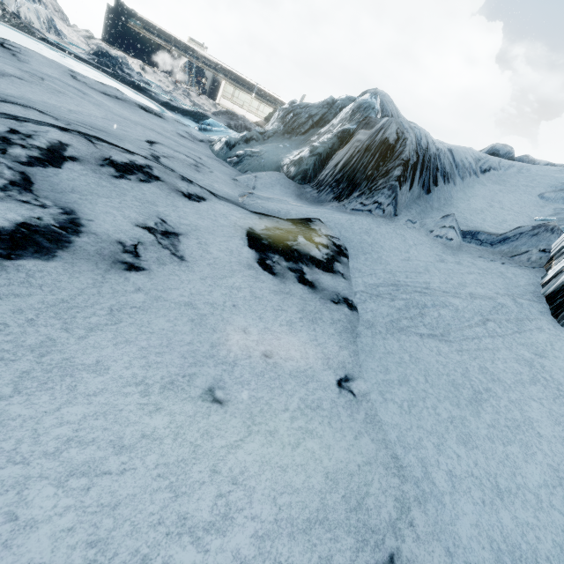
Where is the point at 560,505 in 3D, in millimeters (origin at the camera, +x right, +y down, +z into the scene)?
(1909, 1529, 1930)

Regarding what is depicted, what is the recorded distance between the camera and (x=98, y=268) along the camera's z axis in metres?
2.22

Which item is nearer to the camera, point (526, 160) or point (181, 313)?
point (181, 313)

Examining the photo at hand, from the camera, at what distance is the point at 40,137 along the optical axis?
307 centimetres

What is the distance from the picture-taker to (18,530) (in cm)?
103

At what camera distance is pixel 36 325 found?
167 cm

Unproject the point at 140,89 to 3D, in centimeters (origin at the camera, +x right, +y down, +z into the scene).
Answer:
(-867, -1180, 1728)

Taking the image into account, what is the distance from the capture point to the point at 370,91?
490 inches

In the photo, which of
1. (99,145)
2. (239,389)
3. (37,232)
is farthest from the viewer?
(99,145)

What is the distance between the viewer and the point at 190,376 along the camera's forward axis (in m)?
1.90

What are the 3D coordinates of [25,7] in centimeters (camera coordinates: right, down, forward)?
(-1882, -2018, 2073)

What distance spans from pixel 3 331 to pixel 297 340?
205cm

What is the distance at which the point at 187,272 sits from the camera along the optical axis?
9.07ft

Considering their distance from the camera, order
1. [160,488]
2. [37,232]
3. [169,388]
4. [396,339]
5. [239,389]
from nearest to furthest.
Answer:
1. [160,488]
2. [169,388]
3. [239,389]
4. [37,232]
5. [396,339]

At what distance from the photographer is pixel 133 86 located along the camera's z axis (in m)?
17.1

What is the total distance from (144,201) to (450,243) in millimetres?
5736

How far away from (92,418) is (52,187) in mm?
2301

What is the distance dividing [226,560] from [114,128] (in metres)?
8.27

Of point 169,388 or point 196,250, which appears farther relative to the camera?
point 196,250

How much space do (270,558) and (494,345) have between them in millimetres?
3296

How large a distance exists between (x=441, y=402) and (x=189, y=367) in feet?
7.22

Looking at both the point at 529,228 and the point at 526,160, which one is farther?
the point at 526,160

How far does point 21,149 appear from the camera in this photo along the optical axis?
2775 millimetres
